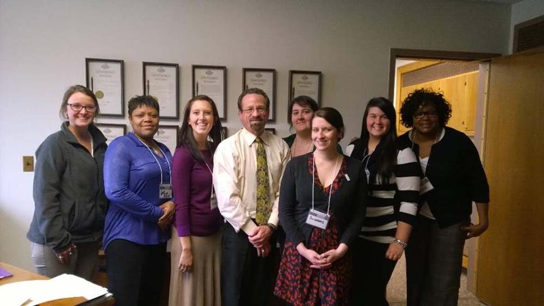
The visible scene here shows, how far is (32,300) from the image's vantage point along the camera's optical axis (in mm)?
924

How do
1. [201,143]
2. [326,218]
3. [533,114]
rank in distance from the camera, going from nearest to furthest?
[326,218]
[201,143]
[533,114]

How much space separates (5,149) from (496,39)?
431 centimetres

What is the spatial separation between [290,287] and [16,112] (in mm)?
2470

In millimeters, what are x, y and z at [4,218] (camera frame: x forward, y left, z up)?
(2559, 2087, -510)

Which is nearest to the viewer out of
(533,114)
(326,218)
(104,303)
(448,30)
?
(104,303)

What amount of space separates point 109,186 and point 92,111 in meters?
0.45

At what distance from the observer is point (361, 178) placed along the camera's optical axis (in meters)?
1.56

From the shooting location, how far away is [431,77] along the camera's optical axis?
14.0ft

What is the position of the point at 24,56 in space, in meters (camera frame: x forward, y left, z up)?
(2.52, 1.91, 0.74)

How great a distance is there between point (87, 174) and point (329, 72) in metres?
2.06

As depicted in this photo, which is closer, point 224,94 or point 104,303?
point 104,303

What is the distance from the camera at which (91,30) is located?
2570mm

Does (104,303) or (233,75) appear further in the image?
(233,75)

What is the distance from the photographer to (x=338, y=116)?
1.58m

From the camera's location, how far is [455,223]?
1855 millimetres

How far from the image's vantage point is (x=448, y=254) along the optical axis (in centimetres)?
188

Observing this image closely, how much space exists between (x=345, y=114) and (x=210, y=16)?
142 centimetres

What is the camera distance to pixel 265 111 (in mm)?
1791

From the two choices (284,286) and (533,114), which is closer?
(284,286)

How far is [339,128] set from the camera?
62.2 inches

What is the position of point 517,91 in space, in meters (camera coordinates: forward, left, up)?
(2.56, -1.92, 0.48)

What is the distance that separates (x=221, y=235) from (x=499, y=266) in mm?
2357
